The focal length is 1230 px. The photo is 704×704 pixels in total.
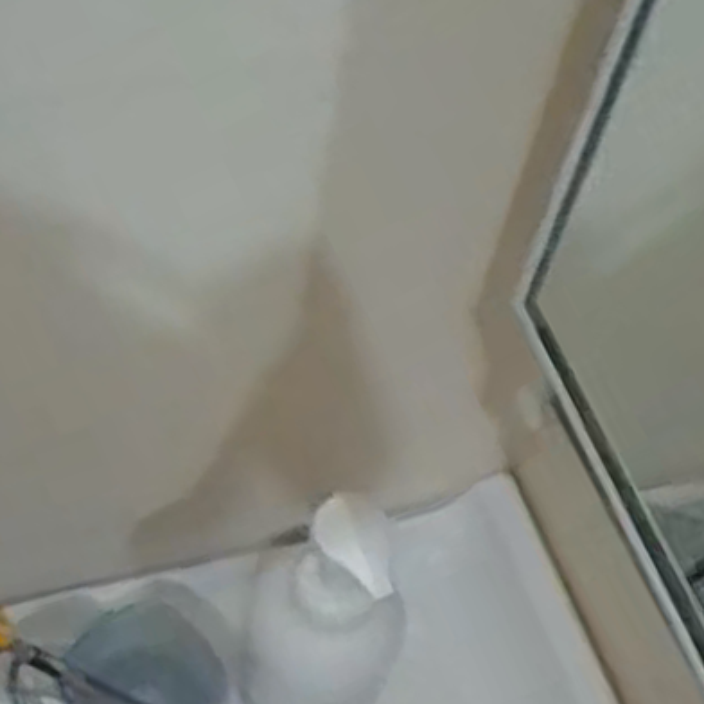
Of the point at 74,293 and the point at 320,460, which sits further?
the point at 320,460

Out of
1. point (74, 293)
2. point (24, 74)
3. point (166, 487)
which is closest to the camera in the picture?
point (24, 74)

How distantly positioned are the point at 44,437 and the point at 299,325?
0.14m

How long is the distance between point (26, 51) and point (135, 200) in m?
0.08

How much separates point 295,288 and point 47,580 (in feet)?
0.80

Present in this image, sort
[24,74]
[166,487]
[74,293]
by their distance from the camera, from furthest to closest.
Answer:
[166,487] > [74,293] > [24,74]

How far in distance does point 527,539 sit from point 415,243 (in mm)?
242

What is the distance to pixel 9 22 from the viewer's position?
42.2 centimetres

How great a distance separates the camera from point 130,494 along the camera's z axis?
2.153 feet

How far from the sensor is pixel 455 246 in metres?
0.58

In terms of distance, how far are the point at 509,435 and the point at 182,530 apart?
0.19 m

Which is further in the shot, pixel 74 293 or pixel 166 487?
pixel 166 487

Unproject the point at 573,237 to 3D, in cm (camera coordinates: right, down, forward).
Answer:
(9.8, -5.1, 58.1)

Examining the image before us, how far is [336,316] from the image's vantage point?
59.9 cm

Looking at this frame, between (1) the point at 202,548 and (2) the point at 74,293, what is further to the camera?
(1) the point at 202,548

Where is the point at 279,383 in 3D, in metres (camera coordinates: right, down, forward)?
(-0.037, 0.016, 0.626)

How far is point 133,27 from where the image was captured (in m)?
0.45

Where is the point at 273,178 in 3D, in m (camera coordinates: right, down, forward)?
(-0.033, -0.071, 0.512)

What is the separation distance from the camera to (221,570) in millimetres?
711

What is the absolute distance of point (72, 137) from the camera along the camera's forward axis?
46.3cm

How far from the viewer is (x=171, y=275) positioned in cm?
54.7

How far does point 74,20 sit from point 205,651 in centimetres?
34.2

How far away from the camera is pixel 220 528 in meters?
0.69
